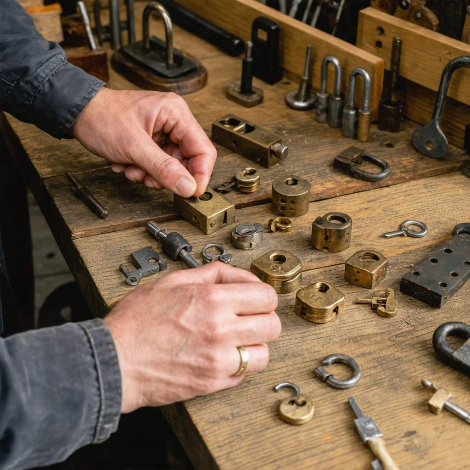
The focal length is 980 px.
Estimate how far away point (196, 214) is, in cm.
87.8
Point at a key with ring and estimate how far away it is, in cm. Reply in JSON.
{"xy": [408, 230], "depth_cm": 87.5}
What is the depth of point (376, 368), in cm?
74.5
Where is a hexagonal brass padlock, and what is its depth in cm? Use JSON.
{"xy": [278, 270], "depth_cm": 81.2}
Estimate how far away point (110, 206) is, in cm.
90.7
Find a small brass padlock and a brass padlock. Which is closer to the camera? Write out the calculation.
Small brass padlock: pixel (295, 406), depth ≈ 71.3 cm
Brass padlock: pixel (206, 210), depth ≈ 87.1 cm
Compare the depths: 71.3 < 87.1
Closer: small brass padlock
